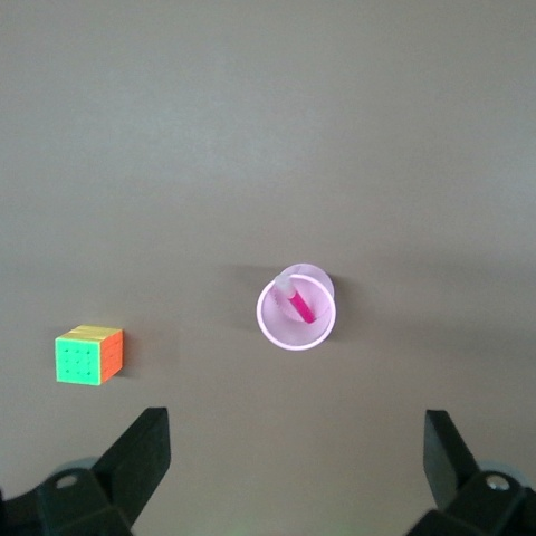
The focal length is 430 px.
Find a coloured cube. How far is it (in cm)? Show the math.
Location: (89, 352)
Endpoints: (88, 325), (88, 384)
Size in pixels = 384 − 325 = 59 px
Real size ≈ 8.2 cm
Depth = focal length × real size / size in pixels = 430 × 8.2 / 59 = 59.8 cm
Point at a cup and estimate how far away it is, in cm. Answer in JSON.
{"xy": [283, 326], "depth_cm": 55.1}
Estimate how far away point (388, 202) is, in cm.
56.4
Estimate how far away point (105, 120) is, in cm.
56.3
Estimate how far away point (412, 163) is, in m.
0.553
